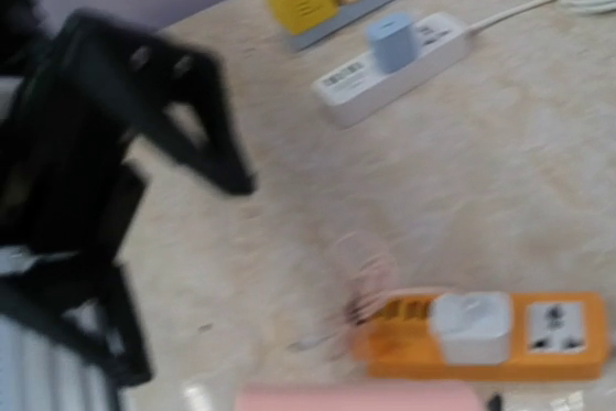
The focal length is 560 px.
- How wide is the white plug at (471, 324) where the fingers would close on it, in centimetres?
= 4
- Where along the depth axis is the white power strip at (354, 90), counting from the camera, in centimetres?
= 52
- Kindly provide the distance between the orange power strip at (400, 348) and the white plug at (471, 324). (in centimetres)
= 6
